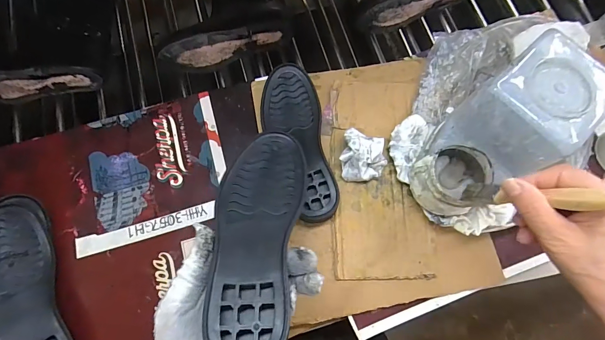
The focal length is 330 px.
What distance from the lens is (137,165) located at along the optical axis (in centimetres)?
45.1

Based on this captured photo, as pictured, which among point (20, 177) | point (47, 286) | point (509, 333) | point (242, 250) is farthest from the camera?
point (509, 333)

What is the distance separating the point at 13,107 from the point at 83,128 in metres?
0.152

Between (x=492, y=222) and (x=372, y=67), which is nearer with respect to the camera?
(x=492, y=222)

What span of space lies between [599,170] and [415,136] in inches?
10.37

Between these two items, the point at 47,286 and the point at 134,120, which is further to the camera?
the point at 134,120

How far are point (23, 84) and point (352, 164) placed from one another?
0.485 metres

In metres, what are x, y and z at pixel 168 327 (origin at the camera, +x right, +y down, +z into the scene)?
(-0.100, 0.117, 0.246)

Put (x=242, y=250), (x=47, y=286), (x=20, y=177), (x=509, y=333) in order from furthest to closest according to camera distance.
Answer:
(x=509, y=333)
(x=20, y=177)
(x=47, y=286)
(x=242, y=250)

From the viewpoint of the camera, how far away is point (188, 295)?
0.834ft

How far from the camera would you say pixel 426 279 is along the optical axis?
1.283ft

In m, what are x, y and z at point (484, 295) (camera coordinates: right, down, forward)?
(0.615, 0.425, 1.119)

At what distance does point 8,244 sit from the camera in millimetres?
383

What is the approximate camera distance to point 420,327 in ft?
3.490

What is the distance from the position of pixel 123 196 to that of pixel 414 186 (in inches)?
14.63

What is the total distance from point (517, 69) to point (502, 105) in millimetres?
40

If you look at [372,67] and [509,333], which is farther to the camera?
[509,333]

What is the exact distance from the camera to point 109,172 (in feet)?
1.470

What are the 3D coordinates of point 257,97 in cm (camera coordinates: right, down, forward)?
(-6.3, -10.0, 45.9)

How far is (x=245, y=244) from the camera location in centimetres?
26.9

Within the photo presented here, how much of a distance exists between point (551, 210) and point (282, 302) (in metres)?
0.210

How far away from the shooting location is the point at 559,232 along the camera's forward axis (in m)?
0.242

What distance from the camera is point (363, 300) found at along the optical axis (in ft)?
1.268
